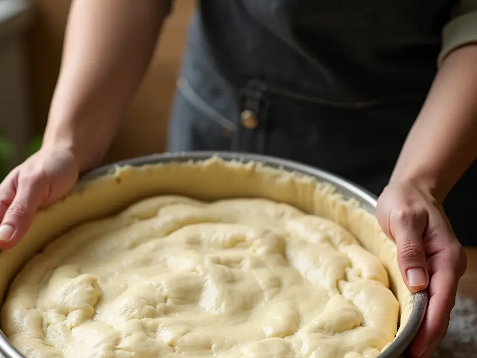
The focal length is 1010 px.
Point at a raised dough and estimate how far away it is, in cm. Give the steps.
Location: (203, 303)
Endpoints: (3, 306), (395, 300)
Span in the image = √((395 − 3)² + (306 − 300)²) = 392 px
Real span ≈ 32.3 cm
Distance from the camera = focal length × real span / span in the image = 1010 × 32.3 / 392 = 83.2 cm
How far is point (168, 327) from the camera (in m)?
0.797
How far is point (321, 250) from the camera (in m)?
0.898
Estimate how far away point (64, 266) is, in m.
0.885
